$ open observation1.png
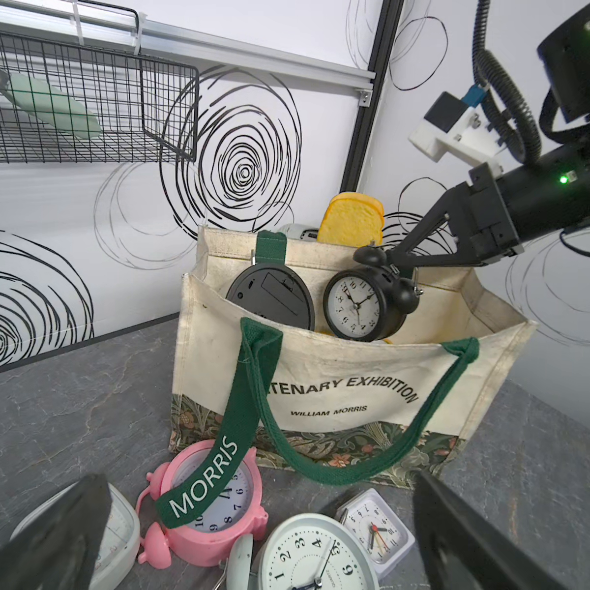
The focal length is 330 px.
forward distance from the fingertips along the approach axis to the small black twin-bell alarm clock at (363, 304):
249 millimetres
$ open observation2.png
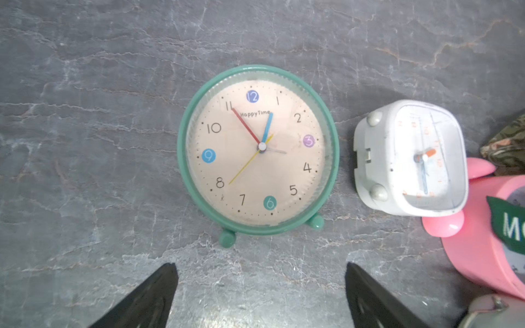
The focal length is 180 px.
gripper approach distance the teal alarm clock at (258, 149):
71 millimetres
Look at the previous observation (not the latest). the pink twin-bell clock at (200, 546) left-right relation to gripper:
left
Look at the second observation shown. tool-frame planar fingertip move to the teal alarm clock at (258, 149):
left by 2 millimetres and up by 34 millimetres
